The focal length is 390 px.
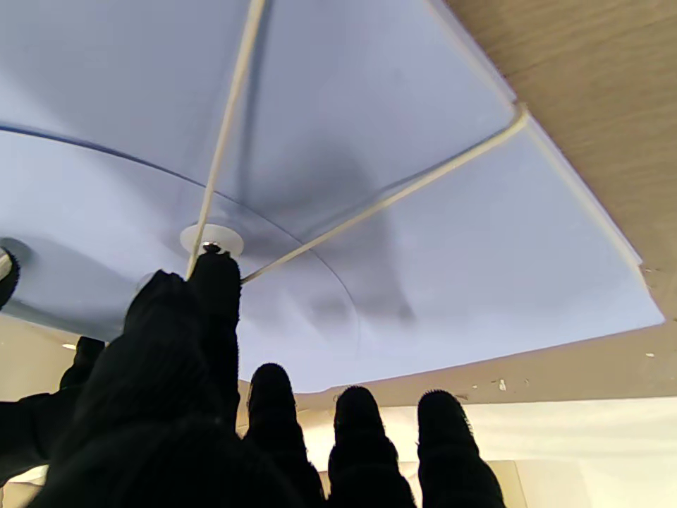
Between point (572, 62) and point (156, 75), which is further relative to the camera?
point (572, 62)

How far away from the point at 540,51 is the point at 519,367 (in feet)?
0.944

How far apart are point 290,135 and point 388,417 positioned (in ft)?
1.484

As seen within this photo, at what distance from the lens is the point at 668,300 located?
220 millimetres

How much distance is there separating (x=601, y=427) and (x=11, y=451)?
46.9 centimetres

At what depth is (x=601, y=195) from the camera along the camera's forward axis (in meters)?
0.149

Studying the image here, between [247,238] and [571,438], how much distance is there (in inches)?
16.46

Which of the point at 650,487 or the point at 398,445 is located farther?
the point at 398,445

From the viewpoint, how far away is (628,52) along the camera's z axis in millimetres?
104

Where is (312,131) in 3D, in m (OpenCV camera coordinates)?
(-0.006, -0.029, 0.093)

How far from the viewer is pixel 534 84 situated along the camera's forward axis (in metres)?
0.111

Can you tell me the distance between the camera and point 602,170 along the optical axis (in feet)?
0.456

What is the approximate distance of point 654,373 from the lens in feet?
1.080

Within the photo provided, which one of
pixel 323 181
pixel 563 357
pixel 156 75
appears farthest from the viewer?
pixel 563 357

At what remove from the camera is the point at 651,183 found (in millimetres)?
144

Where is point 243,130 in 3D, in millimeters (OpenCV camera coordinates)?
(-23, -30, 91)

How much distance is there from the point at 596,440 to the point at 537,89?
1.326 feet

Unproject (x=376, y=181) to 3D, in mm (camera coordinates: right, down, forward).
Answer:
(10, -19, 106)

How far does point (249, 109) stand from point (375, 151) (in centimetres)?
3.2

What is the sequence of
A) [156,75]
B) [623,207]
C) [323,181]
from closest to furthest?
1. [156,75]
2. [323,181]
3. [623,207]

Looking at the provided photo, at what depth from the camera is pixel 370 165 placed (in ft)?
0.333

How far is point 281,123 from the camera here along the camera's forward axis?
0.296 ft

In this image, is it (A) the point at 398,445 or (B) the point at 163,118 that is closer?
(B) the point at 163,118
